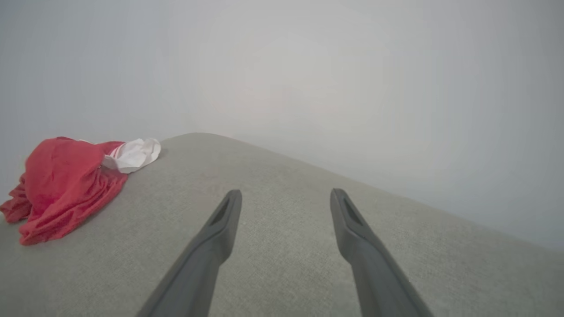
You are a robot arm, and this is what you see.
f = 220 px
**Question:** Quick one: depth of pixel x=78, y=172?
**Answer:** 311 millimeters

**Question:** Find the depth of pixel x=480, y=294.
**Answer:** 193 millimeters

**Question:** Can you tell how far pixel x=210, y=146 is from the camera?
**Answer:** 479 millimeters

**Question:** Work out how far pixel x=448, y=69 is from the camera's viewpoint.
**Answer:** 329 millimeters

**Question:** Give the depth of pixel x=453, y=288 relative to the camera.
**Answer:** 201 millimeters

